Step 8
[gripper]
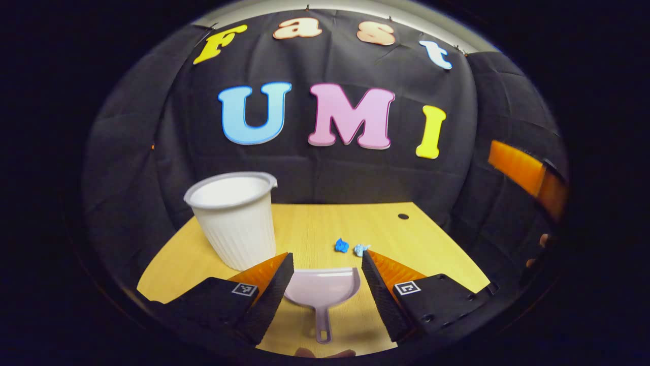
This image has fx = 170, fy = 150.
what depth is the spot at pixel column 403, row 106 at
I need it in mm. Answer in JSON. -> {"value_mm": 513}
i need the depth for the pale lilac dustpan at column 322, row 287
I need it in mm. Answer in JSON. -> {"value_mm": 302}
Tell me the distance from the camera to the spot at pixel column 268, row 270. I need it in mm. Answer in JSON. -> {"value_mm": 101}
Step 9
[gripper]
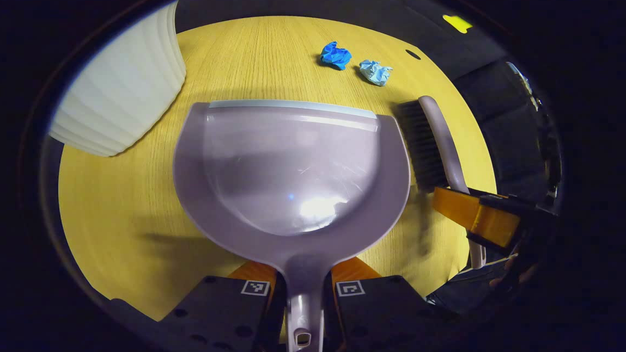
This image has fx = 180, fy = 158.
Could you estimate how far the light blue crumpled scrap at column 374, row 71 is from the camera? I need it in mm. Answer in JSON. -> {"value_mm": 224}
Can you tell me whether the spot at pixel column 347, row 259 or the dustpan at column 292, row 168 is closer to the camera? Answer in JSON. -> {"value": "spot at pixel column 347, row 259"}
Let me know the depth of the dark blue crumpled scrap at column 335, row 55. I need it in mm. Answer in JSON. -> {"value_mm": 203}
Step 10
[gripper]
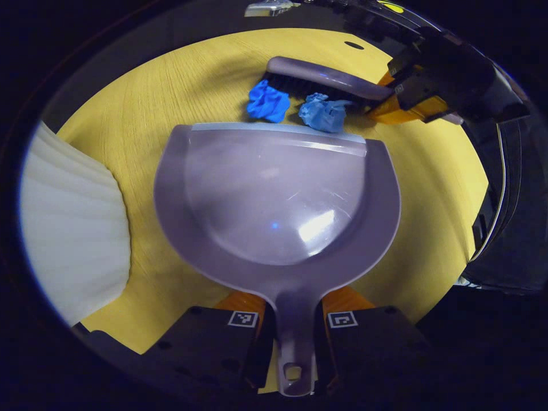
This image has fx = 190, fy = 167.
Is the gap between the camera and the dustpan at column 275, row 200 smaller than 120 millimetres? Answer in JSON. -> {"value": false}
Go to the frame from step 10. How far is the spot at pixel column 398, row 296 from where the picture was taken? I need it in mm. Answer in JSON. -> {"value_mm": 192}
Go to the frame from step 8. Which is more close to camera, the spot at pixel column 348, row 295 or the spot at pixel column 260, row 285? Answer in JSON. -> {"value": "spot at pixel column 260, row 285"}
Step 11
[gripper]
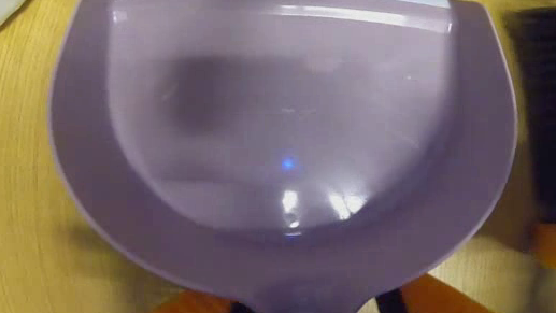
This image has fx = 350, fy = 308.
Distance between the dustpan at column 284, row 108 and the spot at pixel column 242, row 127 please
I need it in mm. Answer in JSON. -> {"value_mm": 22}
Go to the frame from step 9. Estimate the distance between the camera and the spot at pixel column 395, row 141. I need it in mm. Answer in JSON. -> {"value_mm": 165}
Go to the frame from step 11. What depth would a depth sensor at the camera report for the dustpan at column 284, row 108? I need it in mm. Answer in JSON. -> {"value_mm": 161}
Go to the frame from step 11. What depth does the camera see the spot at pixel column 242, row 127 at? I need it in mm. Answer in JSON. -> {"value_mm": 161}
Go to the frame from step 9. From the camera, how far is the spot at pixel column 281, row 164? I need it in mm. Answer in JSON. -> {"value_mm": 162}
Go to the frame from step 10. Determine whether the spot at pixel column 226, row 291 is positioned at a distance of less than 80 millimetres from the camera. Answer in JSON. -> {"value": false}
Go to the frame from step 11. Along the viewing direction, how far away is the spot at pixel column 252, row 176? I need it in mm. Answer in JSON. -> {"value_mm": 160}
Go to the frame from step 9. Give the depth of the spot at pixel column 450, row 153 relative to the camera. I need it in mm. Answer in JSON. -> {"value_mm": 183}
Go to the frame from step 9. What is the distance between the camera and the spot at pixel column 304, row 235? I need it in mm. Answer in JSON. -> {"value_mm": 145}
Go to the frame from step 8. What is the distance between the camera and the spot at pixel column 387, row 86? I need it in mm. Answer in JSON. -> {"value_mm": 485}
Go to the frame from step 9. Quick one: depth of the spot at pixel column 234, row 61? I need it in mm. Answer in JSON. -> {"value_mm": 196}
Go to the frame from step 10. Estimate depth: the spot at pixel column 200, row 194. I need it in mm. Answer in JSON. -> {"value_mm": 162}
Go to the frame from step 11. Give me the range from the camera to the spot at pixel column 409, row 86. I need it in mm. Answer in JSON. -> {"value_mm": 161}
